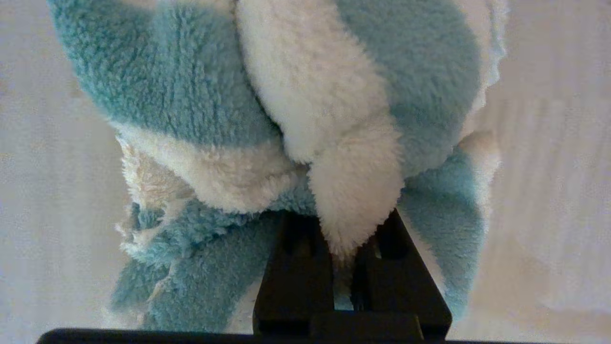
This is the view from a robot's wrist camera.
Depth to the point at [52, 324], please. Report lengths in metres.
Its depth is about 0.186 m.

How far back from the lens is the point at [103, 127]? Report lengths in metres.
0.157 m.

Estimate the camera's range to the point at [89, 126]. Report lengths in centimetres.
That's 15.6 cm.

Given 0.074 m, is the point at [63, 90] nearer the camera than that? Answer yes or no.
No.

